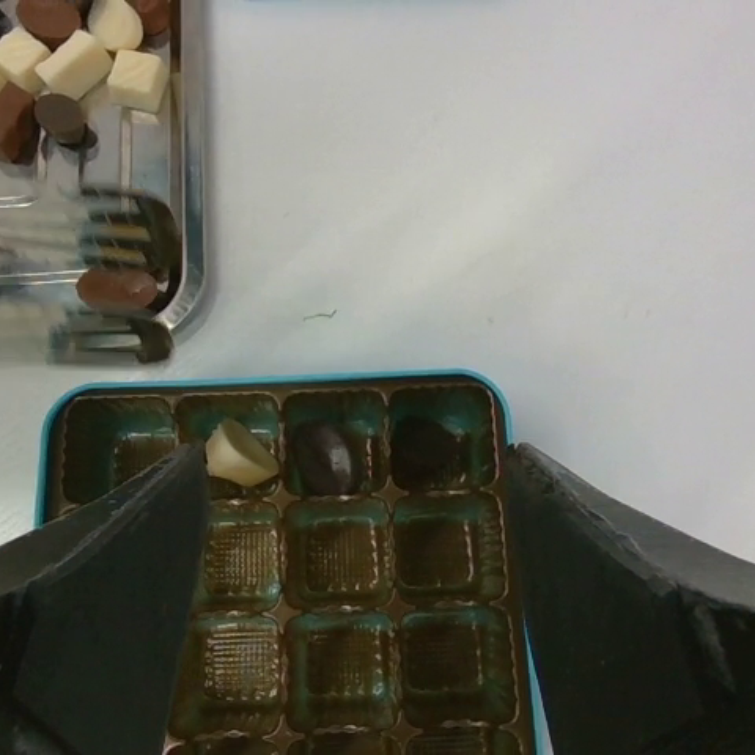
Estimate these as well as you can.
<question>Quick one: depth of the white cube at (140, 74)? Reply in plain English.</question>
<answer>Depth: 35.2 centimeters.</answer>
<question>Grasp planning: width of the white cube at (140, 74)? Reply in plain English.</question>
<answer>I'd put it at 2.9 centimeters.</answer>
<question>Compute the depth of the brown cube at (5, 132) in camera coordinates. Reply in plain English.</question>
<answer>I'd say 33.8 centimeters.</answer>
